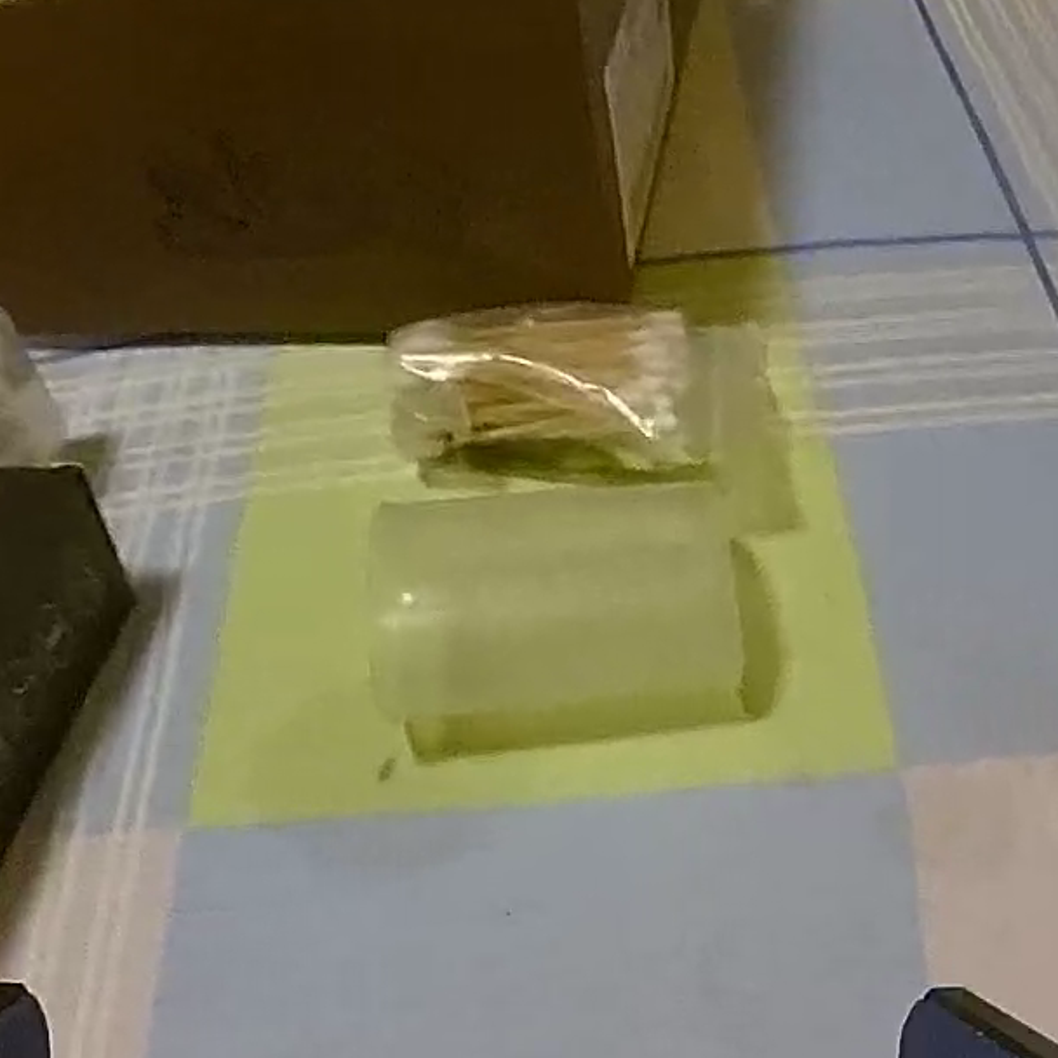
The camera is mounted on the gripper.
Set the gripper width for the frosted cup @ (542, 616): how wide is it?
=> That'd be about 72 mm.
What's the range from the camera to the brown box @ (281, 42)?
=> 273 mm.
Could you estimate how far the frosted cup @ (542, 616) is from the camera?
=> 254 mm.
